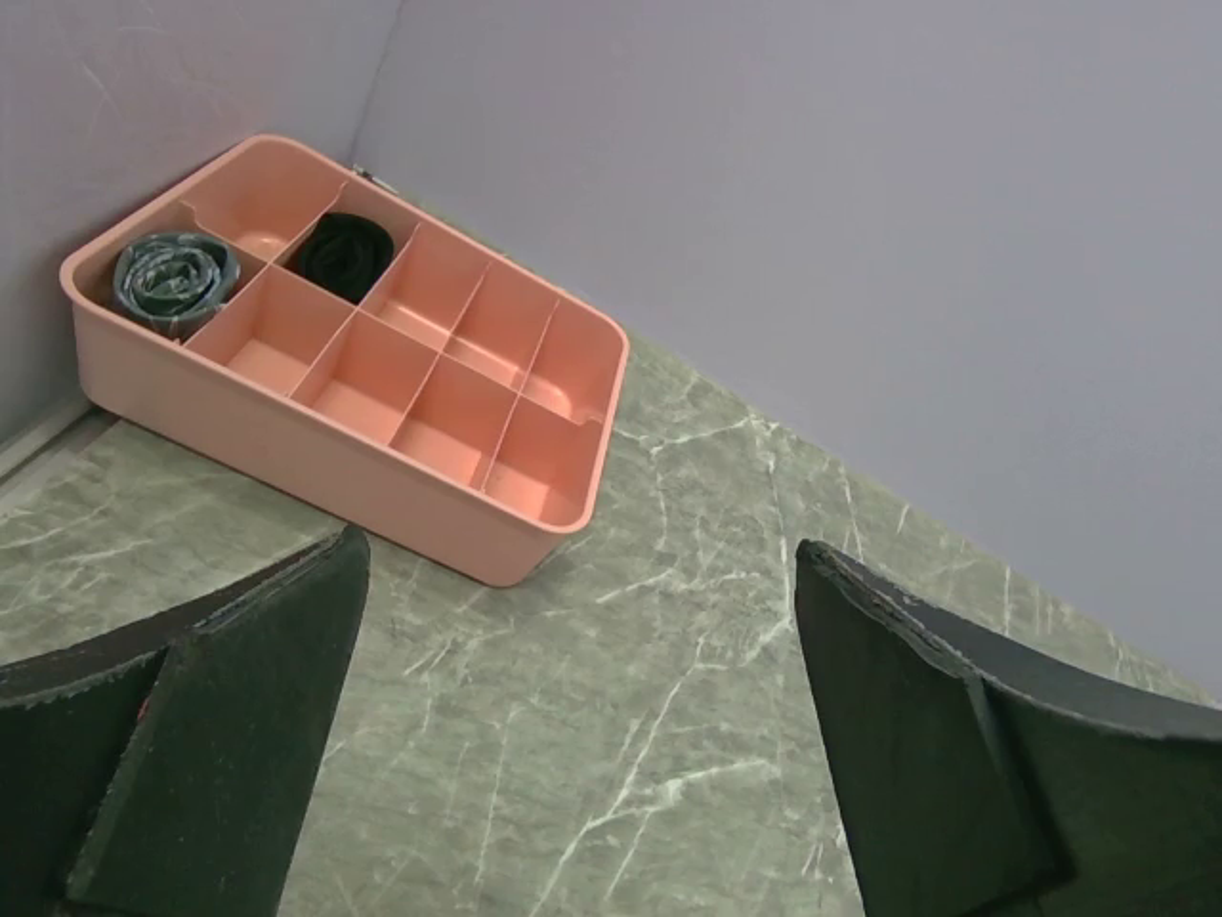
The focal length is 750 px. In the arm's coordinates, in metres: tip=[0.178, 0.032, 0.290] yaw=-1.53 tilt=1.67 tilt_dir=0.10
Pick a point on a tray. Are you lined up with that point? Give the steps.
Tray: pixel (382, 507)
Where the gripper would land if lowered vertically: (273, 907)
Error right in the picture ≈ -0.011 m (as if seen from straight overhead; perspective puts the point's pixel right of the landing spot)
Error up in the picture ≈ 0.202 m
Picture right, in the arm's axes = (cos(yaw), sin(yaw)) = (cos(-1.53), sin(-1.53)) = (0.041, -0.999)
Picture up, in the arm's axes = (-sin(yaw), cos(yaw)) = (0.999, 0.041)
Move = error right × picture right + error up × picture up = -0.011 × (0.041, -0.999) + 0.202 × (0.999, 0.041) = (0.201, 0.019) m
New position = tip + move = (0.178, 0.032) + (0.201, 0.019) = (0.379, 0.051) m
Distance to move = √(0.201² + 0.019²) = 0.202 m
Lined up (within 0.02 m)? 0.202 ≥ 0.02, so no
